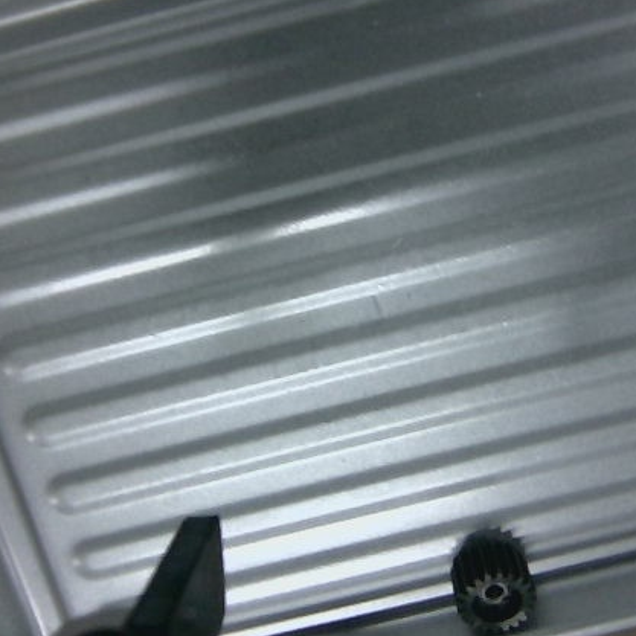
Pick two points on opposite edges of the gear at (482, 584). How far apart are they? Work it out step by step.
Actual size ≈ 2.1 cm
Edge pixels: (455, 592), (530, 572)
Size in pixels = sqrt((530 - 455)^2 + (592 - 572)^2) = 78 px
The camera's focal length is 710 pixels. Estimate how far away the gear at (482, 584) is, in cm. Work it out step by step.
Distance from the camera = focal length * actual size / size in pixels = 710 * 2.1 / 78 = 19.1 cm
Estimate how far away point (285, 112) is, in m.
0.18
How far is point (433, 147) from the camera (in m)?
0.18
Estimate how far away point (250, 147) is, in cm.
17.9
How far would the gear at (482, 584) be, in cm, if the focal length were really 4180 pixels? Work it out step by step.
Distance from the camera = focal length * actual size / size in pixels = 4180 * 2.1 / 78 = 112.5 cm
